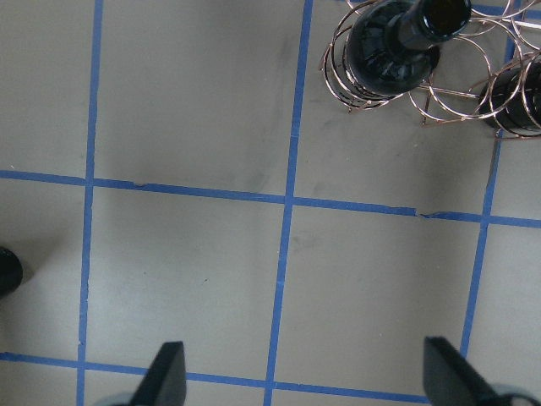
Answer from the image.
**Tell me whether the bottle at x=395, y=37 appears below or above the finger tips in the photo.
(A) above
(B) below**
(A)

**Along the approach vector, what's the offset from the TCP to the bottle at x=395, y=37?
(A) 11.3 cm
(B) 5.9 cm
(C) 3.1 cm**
(A)

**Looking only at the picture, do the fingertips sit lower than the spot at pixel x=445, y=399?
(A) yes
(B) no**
(B)

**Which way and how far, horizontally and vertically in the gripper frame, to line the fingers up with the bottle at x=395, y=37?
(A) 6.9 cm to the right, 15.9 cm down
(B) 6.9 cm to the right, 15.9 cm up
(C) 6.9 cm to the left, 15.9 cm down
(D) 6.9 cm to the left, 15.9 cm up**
(B)

